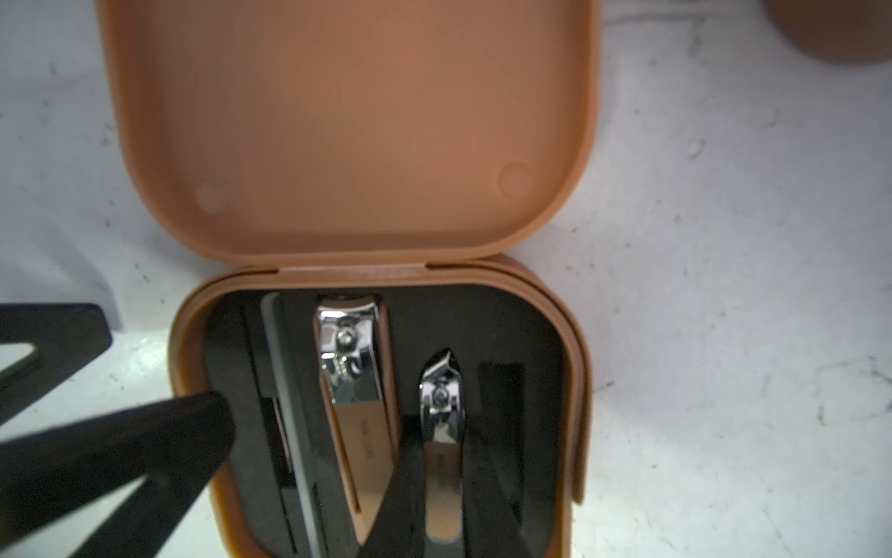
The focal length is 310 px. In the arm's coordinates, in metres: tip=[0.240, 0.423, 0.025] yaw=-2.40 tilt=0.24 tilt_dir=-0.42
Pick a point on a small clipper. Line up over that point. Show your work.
Small clipper: pixel (439, 400)
Spot straight below the gripper: (445, 428)
Offset right in the image: about -0.001 m
Offset up in the image: about 0.021 m
Image right, in the arm's axes = (cos(yaw), sin(yaw)) = (cos(-2.40), sin(-2.40)) = (-0.737, -0.675)
Image up, in the arm's axes = (-sin(yaw), cos(yaw)) = (0.675, -0.737)
Move = offset right * image right + offset up * image up = -0.001 * (-0.737, -0.675) + 0.021 * (0.675, -0.737) = (0.015, -0.015) m
Target = tip + move = (0.240, 0.423) + (0.015, -0.015) = (0.255, 0.408) m
Distance to move = sqrt(0.015^2 + (-0.015)^2) = 0.021 m
Lined up to begin with (within 0.02 m)? 0.021 >= 0.02, so no
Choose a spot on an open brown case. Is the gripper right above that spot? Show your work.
Open brown case: pixel (348, 120)
Spot straight below the gripper: (445, 428)
Offset right in the image: about -0.024 m
Offset up in the image: about 0.087 m
Image right, in the arm's axes = (cos(yaw), sin(yaw)) = (cos(-2.40), sin(-2.40)) = (-0.737, -0.675)
Image up, in the arm's axes = (-sin(yaw), cos(yaw)) = (0.675, -0.737)
Move = offset right * image right + offset up * image up = -0.024 * (-0.737, -0.675) + 0.087 * (0.675, -0.737) = (0.076, -0.048) m
Target = tip + move = (0.240, 0.423) + (0.076, -0.048) = (0.316, 0.375) m
Distance to move = sqrt(0.076^2 + (-0.048)^2) = 0.090 m
Lined up (within 0.02 m)? 0.090 >= 0.02, so no
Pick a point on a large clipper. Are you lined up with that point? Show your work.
Large clipper: pixel (355, 387)
Spot straight below the gripper: (445, 428)
Offset right in the image: about -0.022 m
Offset up in the image: about 0.025 m
Image right, in the arm's axes = (cos(yaw), sin(yaw)) = (cos(-2.40), sin(-2.40)) = (-0.737, -0.675)
Image up, in the arm's axes = (-sin(yaw), cos(yaw)) = (0.675, -0.737)
Move = offset right * image right + offset up * image up = -0.022 * (-0.737, -0.675) + 0.025 * (0.675, -0.737) = (0.033, -0.004) m
Target = tip + move = (0.240, 0.423) + (0.033, -0.004) = (0.273, 0.419) m
Distance to move = sqrt(0.033^2 + (-0.004)^2) = 0.033 m
Lined up (within 0.02 m)? 0.033 >= 0.02, so no
